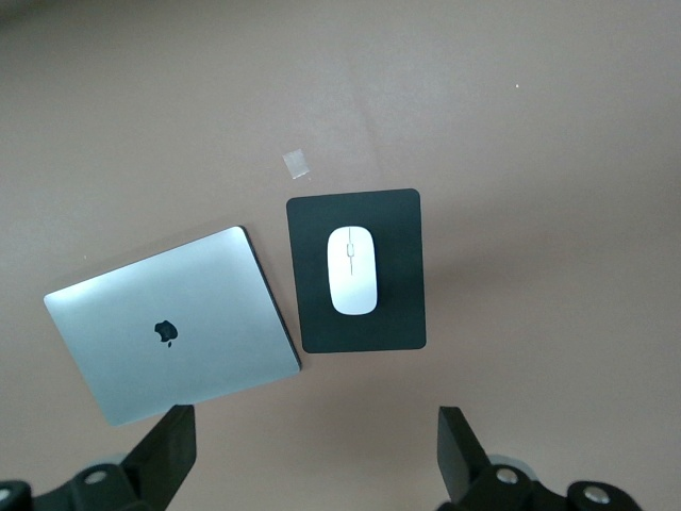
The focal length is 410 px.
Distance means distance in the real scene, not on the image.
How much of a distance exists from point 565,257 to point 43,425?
772 millimetres

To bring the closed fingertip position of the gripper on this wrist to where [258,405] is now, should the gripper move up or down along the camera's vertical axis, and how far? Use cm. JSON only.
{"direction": "down", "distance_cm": 14.0}

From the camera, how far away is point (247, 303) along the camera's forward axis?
0.529 m

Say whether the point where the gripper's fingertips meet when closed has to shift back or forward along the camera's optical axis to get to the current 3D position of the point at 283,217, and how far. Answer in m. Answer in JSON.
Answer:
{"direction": "forward", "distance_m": 0.347}

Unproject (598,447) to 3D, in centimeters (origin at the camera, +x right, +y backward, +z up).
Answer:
(34.2, -54.9, -25.2)

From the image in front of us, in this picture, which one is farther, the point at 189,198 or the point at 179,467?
the point at 189,198

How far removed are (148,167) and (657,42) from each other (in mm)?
591

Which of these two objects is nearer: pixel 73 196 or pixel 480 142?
pixel 480 142

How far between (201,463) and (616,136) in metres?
0.695

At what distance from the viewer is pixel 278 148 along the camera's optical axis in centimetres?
49.2

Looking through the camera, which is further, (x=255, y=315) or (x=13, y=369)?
(x=13, y=369)

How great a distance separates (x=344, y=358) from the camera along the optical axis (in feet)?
1.798

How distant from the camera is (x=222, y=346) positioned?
54.7 cm

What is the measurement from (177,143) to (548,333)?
518 millimetres

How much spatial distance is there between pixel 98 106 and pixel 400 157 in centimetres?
37.2

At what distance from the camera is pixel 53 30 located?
481mm

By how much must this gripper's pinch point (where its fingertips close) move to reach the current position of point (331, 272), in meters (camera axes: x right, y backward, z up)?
(-0.005, -0.348, 0.048)

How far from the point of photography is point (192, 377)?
0.563 m

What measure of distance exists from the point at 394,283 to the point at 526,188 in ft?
0.628

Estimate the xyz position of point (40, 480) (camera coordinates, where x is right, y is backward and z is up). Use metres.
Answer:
(-0.473, -0.641, -0.344)

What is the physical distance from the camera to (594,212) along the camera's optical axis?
1.572ft

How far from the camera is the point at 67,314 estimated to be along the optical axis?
1.828 feet

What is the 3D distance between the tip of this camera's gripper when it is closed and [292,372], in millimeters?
398

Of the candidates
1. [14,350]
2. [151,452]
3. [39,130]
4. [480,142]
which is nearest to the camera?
[151,452]

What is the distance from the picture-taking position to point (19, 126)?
0.511 meters

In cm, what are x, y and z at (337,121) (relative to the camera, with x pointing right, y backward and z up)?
(-0.7, -47.9, 16.1)

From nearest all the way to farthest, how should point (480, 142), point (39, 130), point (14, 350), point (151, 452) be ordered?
point (151, 452), point (480, 142), point (39, 130), point (14, 350)
